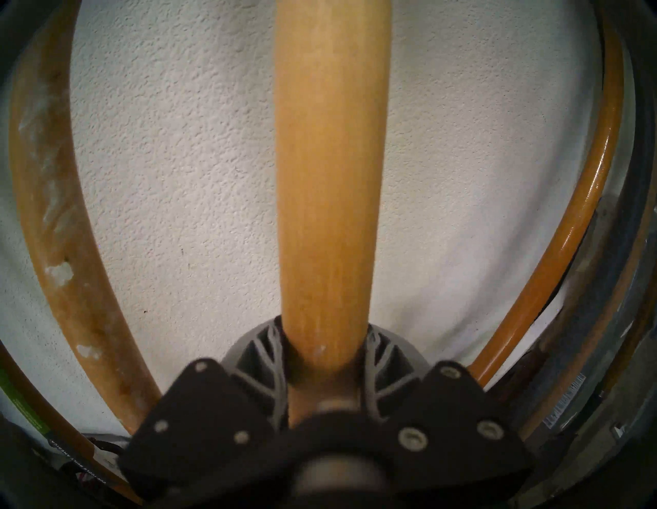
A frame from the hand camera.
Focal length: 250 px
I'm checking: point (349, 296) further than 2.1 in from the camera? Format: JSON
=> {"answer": true}
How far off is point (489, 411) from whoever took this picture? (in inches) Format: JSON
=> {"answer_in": 2.4}
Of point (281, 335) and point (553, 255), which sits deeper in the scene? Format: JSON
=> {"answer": "point (553, 255)"}
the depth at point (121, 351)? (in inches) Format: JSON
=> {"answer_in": 3.0}
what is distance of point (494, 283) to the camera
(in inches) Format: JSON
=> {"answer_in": 15.3}
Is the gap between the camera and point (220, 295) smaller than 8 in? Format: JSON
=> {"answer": false}
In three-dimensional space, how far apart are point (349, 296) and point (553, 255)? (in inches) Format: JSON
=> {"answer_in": 7.7}
